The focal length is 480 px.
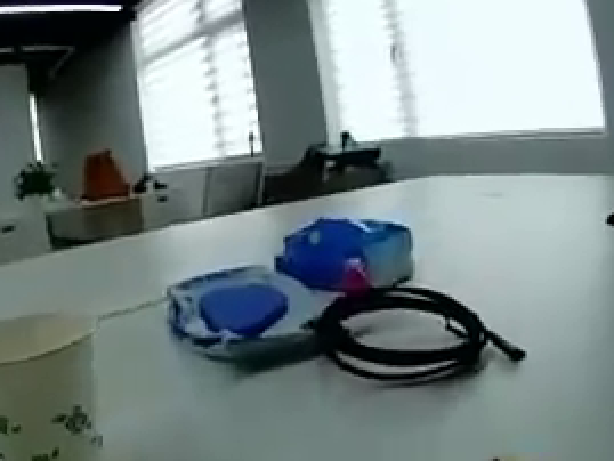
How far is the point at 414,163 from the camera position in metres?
2.834

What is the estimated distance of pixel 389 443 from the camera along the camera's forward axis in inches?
9.31

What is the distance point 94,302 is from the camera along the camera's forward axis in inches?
21.87

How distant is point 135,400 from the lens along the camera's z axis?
0.303 metres

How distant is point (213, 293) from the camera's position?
1.541ft

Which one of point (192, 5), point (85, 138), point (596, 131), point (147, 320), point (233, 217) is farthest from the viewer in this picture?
point (85, 138)

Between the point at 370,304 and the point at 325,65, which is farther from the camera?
the point at 325,65

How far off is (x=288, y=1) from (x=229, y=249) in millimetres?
2949

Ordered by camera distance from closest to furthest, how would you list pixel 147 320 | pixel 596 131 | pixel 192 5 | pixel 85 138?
pixel 147 320
pixel 596 131
pixel 192 5
pixel 85 138

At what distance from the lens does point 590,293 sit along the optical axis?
0.406 meters

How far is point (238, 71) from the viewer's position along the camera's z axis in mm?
3778

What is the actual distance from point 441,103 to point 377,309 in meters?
2.517

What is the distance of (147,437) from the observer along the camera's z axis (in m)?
0.257

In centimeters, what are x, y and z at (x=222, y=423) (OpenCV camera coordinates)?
(-4.8, 11.6, 27.2)

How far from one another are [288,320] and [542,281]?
27.2 cm

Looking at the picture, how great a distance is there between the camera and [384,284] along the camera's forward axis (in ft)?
1.710

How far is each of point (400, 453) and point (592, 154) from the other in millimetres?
2359

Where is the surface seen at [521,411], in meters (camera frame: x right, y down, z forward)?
(0.127, 0.101, 0.244)

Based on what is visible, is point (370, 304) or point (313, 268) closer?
point (370, 304)

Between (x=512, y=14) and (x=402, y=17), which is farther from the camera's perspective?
(x=402, y=17)

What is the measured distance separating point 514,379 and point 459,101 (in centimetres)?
256.4

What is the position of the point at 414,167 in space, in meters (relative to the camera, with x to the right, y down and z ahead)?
(0.648, -0.372, 2.836)

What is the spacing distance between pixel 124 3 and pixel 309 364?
5169mm
